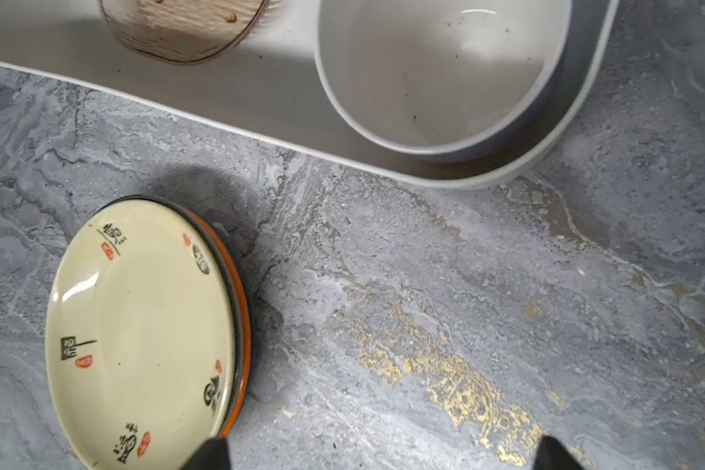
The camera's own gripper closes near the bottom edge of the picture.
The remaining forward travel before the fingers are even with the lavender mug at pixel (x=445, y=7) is 17.3 cm.
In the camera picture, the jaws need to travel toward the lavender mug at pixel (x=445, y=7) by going up.
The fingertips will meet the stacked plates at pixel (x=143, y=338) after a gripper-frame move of 14.8 cm left, 11.1 cm down and 16.1 cm forward.
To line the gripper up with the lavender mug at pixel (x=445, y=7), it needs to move 3.5 cm right.
